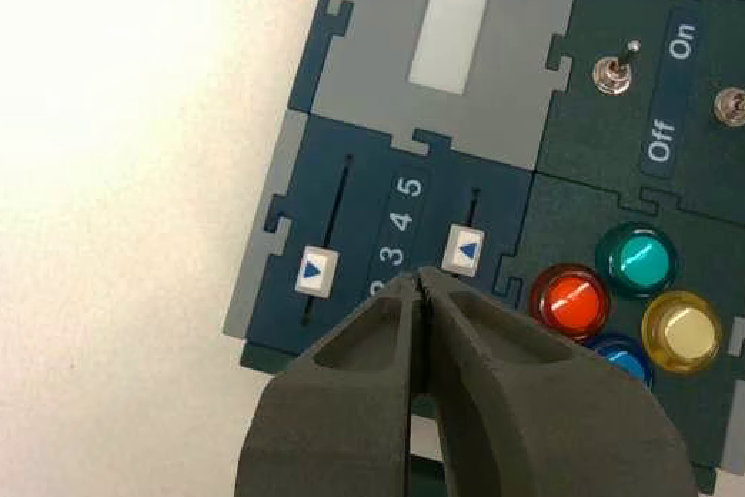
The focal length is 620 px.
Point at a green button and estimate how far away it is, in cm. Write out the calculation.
Pixel: (644, 259)
Endpoints: (625, 242), (664, 282)
Size in the image = √((664 - 625)² + (282 - 242)²) = 56 px
Real size ≈ 2.2 cm
Depth = focal length × real size / size in the image = 620 × 2.2 / 56 = 24.4 cm
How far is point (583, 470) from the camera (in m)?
0.069
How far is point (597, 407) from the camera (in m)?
0.075
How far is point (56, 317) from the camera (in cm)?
34.7
